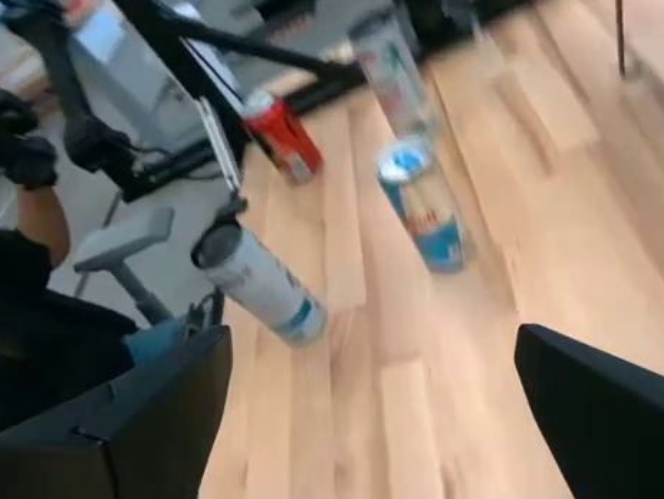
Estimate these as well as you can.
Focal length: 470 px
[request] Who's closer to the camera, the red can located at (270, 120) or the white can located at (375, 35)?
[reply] The white can is nearer.
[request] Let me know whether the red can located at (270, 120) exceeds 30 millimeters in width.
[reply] yes
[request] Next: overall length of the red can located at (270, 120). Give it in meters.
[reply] Looks like 0.128 meters.
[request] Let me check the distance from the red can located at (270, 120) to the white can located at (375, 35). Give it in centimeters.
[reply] It comes to 16.2 centimeters.
